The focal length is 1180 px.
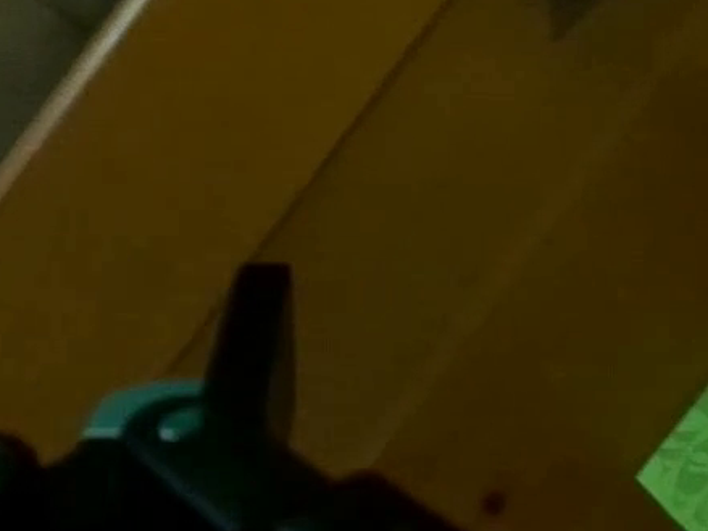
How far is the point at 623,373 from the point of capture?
0.444m

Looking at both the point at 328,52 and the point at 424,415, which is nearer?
the point at 328,52

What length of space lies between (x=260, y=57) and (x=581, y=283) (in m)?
0.143

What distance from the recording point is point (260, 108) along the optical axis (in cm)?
40.0

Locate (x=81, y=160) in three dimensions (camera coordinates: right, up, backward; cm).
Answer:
(-9.1, 3.5, -39.7)

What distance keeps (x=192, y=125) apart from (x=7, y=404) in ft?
0.379

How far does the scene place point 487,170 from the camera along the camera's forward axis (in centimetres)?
41.7

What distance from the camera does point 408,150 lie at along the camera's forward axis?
412mm

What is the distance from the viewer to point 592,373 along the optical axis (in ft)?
1.452

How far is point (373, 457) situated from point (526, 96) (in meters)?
0.143

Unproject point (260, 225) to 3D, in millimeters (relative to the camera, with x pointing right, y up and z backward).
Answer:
(-32, 14, -411)

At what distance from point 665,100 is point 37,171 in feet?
0.721

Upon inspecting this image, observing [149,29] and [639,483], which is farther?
[639,483]

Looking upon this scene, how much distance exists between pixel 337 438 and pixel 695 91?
0.180 meters

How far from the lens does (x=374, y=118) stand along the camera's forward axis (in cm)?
40.7

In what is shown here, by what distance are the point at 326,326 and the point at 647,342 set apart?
0.120 m

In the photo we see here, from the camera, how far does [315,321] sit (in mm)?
424

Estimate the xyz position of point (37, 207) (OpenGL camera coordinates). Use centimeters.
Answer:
(-10.5, 2.0, -39.9)

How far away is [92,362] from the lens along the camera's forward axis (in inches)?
16.39

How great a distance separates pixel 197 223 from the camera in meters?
0.408
